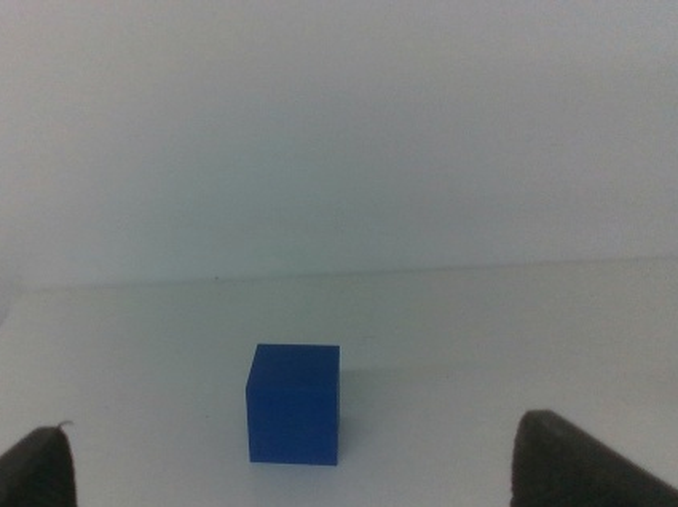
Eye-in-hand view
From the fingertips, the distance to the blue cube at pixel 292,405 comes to 0.28m.
